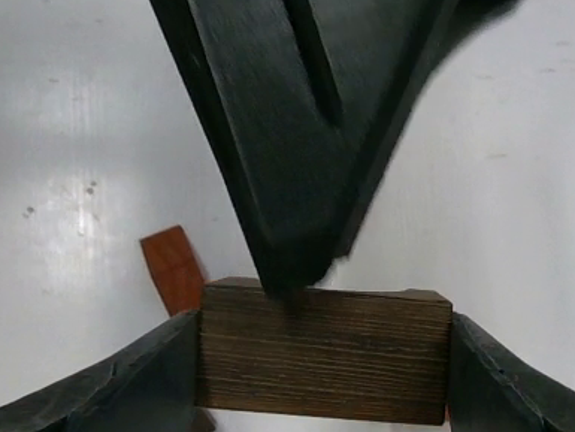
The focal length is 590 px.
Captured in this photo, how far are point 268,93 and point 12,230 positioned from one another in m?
0.34

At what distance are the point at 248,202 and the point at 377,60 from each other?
0.03 m

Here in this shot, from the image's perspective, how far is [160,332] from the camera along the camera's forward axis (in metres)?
0.13

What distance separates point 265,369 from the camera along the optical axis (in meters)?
0.14

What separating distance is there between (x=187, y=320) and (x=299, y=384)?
3.0 cm

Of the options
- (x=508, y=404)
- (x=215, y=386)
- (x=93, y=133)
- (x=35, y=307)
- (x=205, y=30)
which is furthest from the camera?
(x=93, y=133)

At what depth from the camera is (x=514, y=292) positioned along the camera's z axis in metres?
0.42

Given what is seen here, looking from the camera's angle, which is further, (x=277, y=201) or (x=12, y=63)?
(x=12, y=63)

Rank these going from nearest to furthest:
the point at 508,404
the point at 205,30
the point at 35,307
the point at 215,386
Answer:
the point at 508,404 → the point at 205,30 → the point at 215,386 → the point at 35,307

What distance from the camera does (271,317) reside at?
0.14 meters

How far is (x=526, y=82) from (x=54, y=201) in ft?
1.18

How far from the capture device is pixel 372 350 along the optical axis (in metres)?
0.13

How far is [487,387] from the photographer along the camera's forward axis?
98mm

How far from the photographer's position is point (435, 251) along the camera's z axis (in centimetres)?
42.4

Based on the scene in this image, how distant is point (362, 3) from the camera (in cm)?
10.4

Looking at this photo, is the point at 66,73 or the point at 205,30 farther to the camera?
the point at 66,73

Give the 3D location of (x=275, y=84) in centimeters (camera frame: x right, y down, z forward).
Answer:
(-0.2, -2.3, 10.7)

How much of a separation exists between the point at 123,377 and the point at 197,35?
60 millimetres

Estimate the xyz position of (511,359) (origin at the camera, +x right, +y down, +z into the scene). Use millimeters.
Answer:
(42, 27, 105)

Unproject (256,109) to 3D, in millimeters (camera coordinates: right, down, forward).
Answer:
(-5, -19, 108)

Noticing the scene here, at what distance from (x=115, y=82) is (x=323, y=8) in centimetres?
34.4

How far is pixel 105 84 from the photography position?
0.42 metres

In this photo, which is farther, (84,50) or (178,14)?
(84,50)
